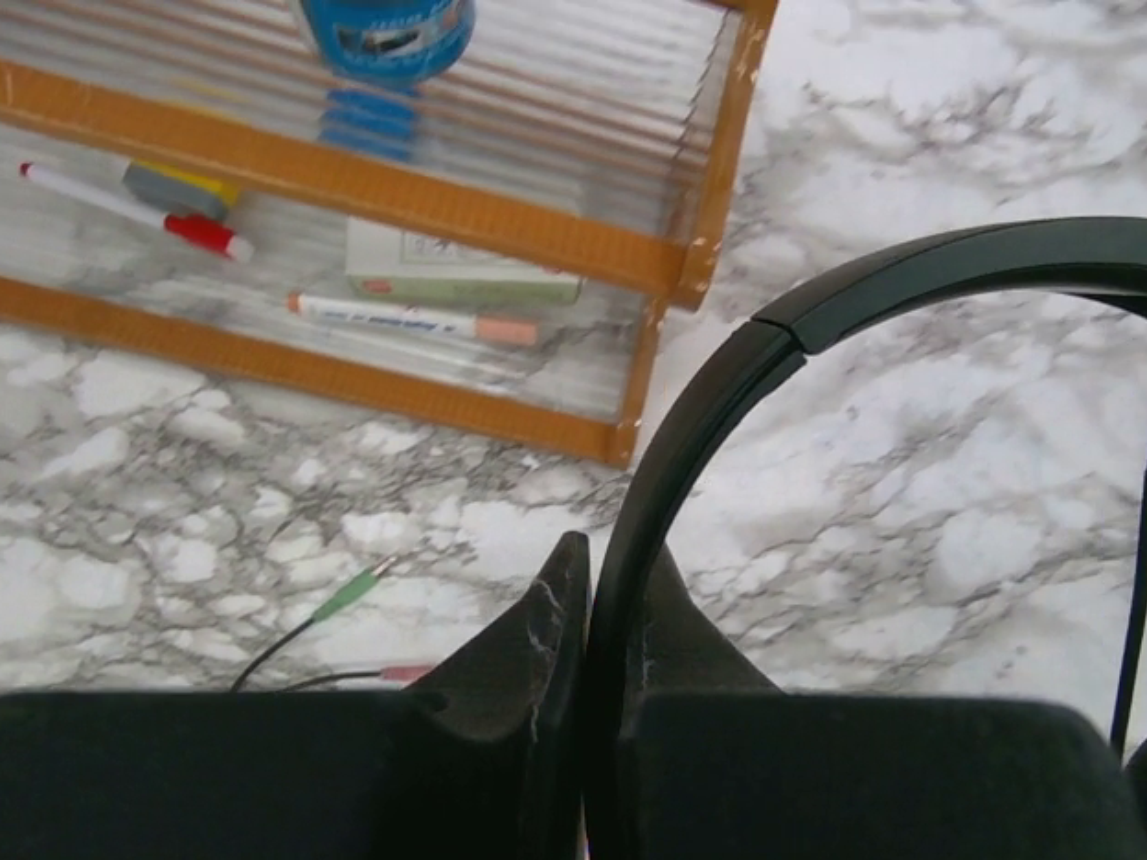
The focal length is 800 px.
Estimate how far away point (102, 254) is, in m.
0.40
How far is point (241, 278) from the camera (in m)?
0.41
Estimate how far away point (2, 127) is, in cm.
40.6
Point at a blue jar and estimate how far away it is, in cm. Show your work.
Pixel: (386, 41)
Edges: (315, 44), (467, 44)
Apparent span = 467 - 315 = 152 px
Actual span: about 5.1 cm
Depth = focal length * actual span / apparent span = 800 * 5.1 / 152 = 26.8 cm
